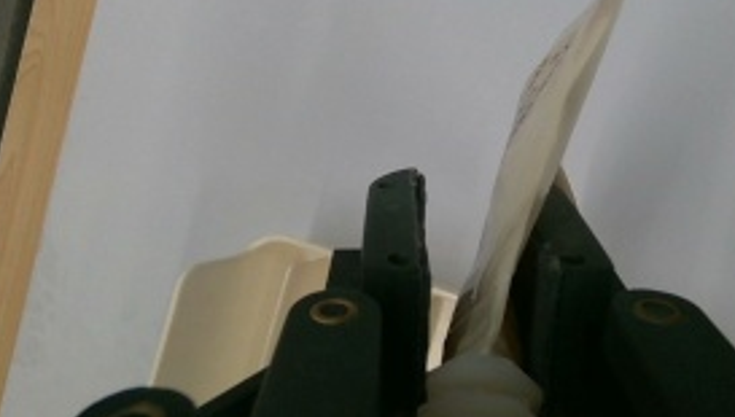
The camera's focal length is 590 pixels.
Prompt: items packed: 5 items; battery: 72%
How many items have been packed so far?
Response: 5 items have been packed so far.

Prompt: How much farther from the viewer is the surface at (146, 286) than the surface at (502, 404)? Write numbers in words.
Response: Thirty-one centimetres.

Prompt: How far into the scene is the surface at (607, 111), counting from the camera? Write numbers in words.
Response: Twenty-eight centimetres.

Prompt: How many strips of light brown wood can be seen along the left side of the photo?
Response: There is one strip of light brown wood.

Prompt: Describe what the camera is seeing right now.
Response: The dark jaws of a gripper reach in from the bottom, with a thin, pale, translucent item with some dark markings standing up between them. Behind the gripper is a cream-coloured item with raised edges, on a plain pale grey surface. A strip of light brown wood runs along the left side.

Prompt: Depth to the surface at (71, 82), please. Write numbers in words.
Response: Forty-three centimetres.

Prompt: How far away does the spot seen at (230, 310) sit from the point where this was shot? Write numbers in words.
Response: Twenty-nine centimetres.

